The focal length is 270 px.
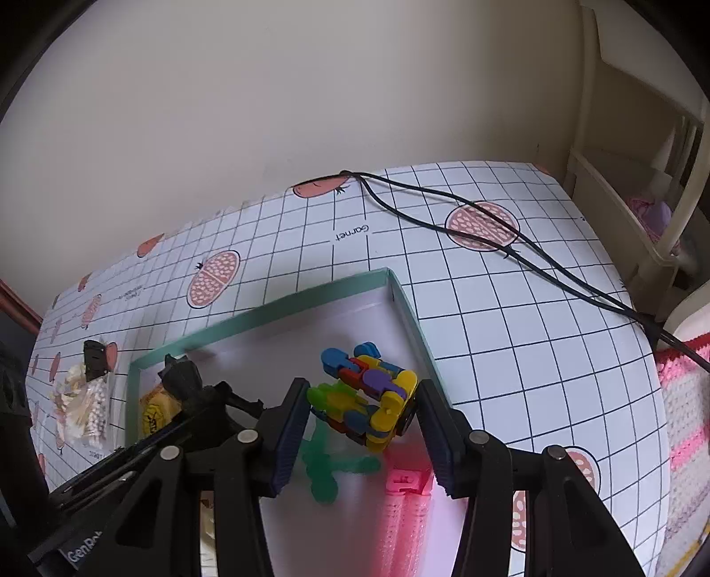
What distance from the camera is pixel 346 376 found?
0.11 meters

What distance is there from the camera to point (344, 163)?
0.31m

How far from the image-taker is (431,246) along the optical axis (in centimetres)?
20.5

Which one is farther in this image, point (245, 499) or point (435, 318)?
point (435, 318)

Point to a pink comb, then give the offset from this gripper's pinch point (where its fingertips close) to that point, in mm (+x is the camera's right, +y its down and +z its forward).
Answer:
[407, 510], offset (20, 53, -30)

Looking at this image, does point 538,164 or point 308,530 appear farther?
point 538,164

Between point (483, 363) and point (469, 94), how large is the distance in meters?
0.30

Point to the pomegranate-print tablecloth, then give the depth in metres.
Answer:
(510,333), 0.158 metres

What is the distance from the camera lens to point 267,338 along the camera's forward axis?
185 millimetres

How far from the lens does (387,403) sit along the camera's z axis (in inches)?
3.82

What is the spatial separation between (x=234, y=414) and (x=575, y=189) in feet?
1.56

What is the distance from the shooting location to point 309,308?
176mm

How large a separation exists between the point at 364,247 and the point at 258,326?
0.340 feet

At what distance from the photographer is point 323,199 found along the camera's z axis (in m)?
0.27

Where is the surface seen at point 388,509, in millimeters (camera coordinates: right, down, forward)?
(13, 90, 100)

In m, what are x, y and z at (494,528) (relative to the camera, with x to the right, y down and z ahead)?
(0.030, 0.048, 0.041)

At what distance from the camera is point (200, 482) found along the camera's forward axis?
2.37 inches

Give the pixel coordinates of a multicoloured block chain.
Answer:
[369, 395]

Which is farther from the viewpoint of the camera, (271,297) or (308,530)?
(271,297)

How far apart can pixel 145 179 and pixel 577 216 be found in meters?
0.56
